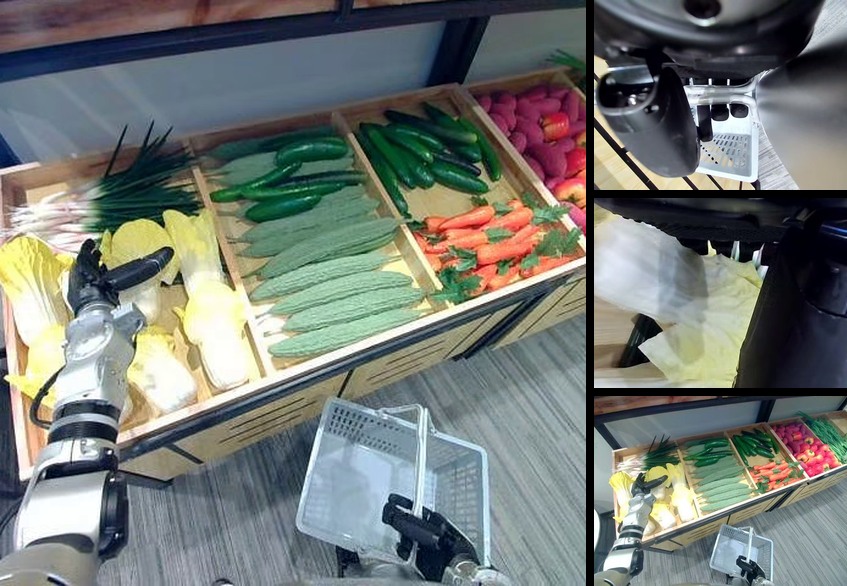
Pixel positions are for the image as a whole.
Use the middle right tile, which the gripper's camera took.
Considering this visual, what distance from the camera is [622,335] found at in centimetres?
17.7

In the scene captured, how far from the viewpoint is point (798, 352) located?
4.9cm

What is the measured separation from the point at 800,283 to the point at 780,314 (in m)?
0.011

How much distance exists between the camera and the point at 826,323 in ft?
0.138

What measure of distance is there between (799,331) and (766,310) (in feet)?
0.041

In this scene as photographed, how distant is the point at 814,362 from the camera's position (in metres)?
0.048

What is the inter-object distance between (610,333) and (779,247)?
16.4 cm

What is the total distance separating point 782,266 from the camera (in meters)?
0.050

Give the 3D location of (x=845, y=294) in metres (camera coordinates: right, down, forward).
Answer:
(0.027, 0.000, 0.039)

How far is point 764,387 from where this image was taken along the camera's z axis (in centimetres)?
6.0

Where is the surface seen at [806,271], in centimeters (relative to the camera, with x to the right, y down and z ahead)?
(2.0, -0.5, 4.2)

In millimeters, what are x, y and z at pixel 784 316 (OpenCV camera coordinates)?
(17, 6, 49)

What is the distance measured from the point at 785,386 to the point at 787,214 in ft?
0.162

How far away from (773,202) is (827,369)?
0.045 metres

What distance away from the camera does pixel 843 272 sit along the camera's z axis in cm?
3.7

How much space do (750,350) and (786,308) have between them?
0.024 meters

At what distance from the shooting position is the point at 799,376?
2.01 inches

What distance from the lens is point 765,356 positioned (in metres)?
0.058
